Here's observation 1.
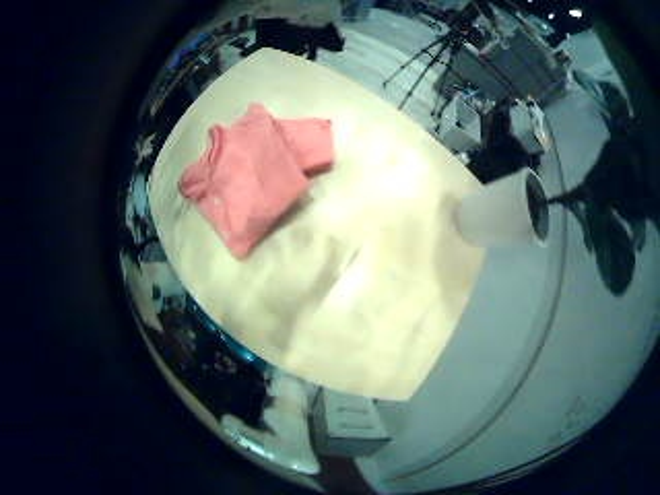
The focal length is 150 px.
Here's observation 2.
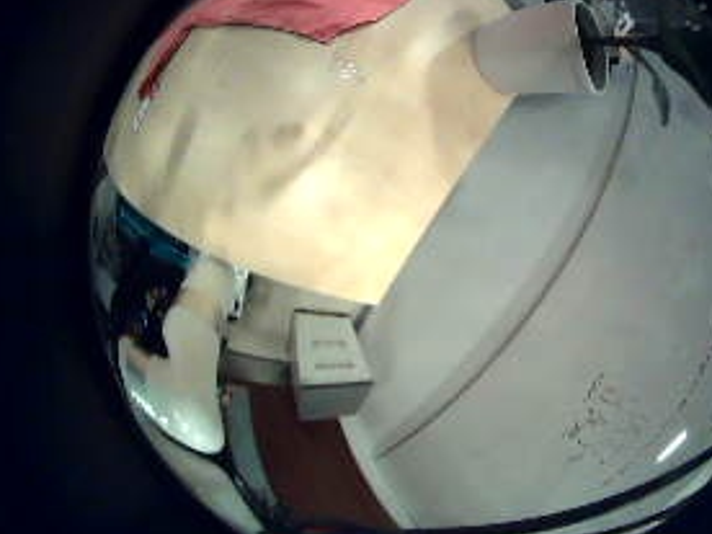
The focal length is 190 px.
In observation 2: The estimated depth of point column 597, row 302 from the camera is 259 mm.
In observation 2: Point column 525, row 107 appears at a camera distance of 523 mm.
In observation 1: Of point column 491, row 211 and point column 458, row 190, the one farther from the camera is point column 458, row 190.
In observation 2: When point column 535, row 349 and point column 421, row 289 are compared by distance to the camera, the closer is point column 535, row 349.
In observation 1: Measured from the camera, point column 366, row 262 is 328 mm away.
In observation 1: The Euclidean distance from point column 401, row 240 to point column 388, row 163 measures 195 mm.
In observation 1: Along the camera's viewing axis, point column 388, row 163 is 384 mm out.
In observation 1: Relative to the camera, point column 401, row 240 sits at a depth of 366 mm.
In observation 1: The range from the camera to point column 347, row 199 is 334 mm.
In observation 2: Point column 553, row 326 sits 380 mm from the camera.
